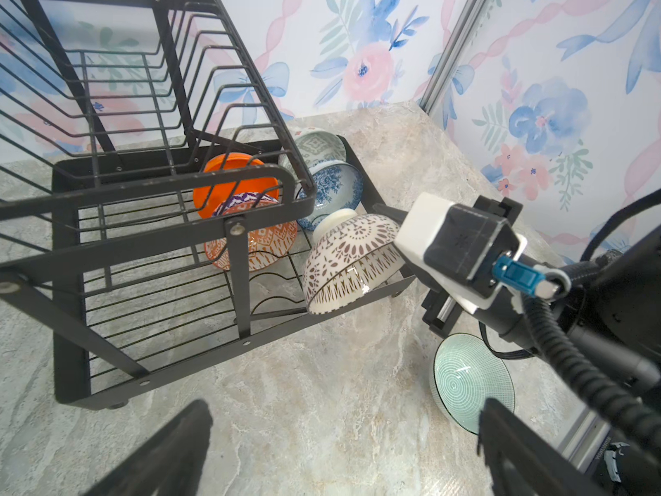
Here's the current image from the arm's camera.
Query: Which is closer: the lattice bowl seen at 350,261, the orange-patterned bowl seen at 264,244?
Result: The lattice bowl
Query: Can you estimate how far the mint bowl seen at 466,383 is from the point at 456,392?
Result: 0.8 inches
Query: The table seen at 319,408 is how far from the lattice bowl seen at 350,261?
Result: 8.9 inches
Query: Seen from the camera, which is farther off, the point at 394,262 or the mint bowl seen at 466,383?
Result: The mint bowl seen at 466,383
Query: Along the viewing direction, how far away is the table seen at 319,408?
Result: 13.4 inches
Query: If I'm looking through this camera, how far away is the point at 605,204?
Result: 20.9 inches
